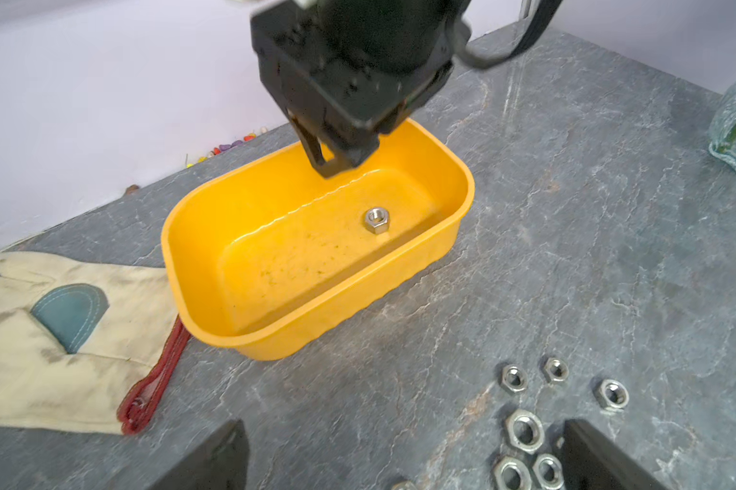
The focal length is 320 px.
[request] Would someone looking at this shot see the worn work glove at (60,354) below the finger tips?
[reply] no
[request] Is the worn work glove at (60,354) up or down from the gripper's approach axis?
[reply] down
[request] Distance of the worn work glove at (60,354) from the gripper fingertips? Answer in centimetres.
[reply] 32
